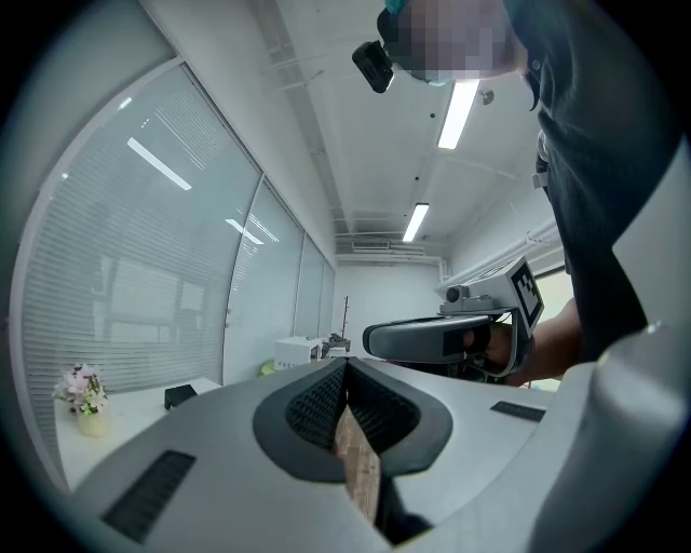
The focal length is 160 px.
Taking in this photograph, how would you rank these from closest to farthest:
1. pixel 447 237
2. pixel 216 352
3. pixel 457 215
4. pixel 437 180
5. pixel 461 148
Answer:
pixel 216 352 < pixel 461 148 < pixel 437 180 < pixel 457 215 < pixel 447 237

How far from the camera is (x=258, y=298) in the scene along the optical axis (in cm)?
127.8

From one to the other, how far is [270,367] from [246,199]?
1.357 metres

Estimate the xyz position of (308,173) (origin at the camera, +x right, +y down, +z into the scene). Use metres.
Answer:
(-0.551, -1.537, 2.125)

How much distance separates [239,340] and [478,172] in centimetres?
354.0

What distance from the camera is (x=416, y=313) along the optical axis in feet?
12.212

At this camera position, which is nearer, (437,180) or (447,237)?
(437,180)

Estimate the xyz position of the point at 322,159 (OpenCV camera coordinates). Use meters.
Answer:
(-0.367, -1.850, 2.203)

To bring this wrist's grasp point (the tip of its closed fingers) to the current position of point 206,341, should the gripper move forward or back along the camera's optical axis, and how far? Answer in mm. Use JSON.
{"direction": "forward", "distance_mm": 665}

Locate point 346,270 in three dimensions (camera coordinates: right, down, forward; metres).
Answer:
(0.002, -0.193, 4.177)

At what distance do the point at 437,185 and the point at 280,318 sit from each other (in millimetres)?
2961

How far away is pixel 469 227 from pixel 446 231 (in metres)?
0.533

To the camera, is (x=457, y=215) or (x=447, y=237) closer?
(x=457, y=215)

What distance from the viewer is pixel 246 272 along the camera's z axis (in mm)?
1134

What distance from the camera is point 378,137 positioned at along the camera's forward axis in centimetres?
177.1

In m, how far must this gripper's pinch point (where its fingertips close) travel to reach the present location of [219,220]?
1.185

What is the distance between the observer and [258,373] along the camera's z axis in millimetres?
1218

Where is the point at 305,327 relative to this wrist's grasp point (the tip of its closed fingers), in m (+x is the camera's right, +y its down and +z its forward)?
(-0.590, 0.656, 2.126)

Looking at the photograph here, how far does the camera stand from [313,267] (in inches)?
100.71

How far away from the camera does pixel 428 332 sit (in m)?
0.110

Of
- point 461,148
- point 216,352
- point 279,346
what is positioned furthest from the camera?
point 461,148

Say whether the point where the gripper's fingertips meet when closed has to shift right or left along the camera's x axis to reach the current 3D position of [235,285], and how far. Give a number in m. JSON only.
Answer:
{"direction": "left", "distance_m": 0.781}

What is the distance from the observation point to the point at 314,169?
2344mm

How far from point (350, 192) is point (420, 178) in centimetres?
123.2

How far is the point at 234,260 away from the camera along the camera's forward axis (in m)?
1.010

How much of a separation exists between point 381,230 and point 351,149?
2.136 meters
